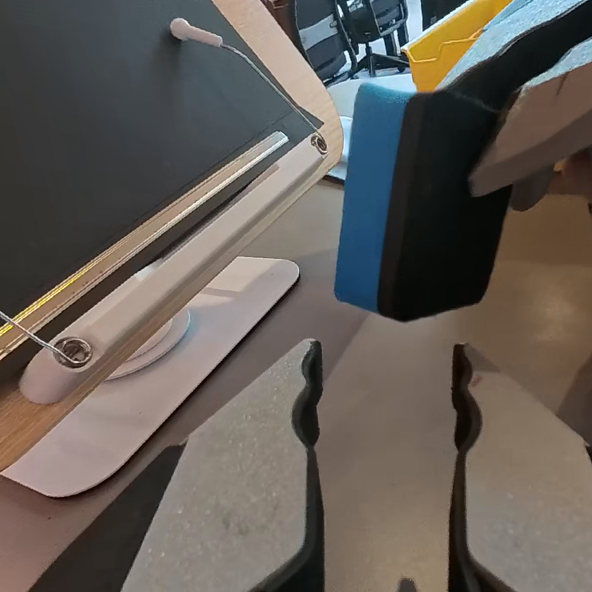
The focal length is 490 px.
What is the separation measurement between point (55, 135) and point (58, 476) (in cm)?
16.9

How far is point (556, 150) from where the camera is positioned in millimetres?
118

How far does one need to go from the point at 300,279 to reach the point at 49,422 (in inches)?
8.60

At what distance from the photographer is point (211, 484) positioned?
0.084 meters

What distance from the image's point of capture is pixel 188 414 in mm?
291

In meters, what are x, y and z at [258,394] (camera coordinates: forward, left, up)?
(0.109, 0.007, -0.023)

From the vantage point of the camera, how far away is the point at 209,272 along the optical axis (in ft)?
0.813

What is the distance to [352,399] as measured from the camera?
0.255 metres

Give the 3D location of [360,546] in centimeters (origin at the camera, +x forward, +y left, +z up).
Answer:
(18.1, -2.6, -10.3)

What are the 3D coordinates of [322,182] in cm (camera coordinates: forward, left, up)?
(53.4, -3.3, 10.8)

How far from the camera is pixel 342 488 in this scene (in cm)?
20.8

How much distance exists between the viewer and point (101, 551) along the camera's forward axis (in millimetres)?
73

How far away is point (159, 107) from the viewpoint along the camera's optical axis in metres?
0.282

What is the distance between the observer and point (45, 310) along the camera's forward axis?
0.207m
